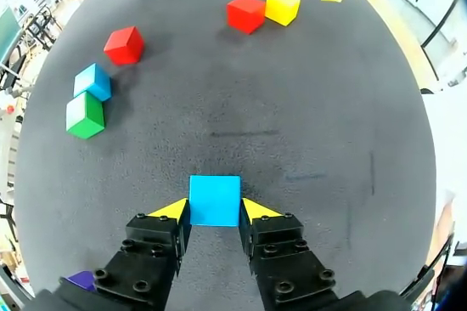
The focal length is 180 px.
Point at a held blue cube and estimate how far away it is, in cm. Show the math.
Position in the image: (214, 197)
Edge pixels: (188, 200), (240, 201)
Span in the image = sqrt((240 - 188)^2 + (201 - 200)^2) = 52 px
Actual span: about 2.9 cm
Depth = focal length * actual span / span in the image = 180 * 2.9 / 52 = 10.0 cm
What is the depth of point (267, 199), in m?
0.12
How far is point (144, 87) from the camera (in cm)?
15.6
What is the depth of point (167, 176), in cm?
13.2
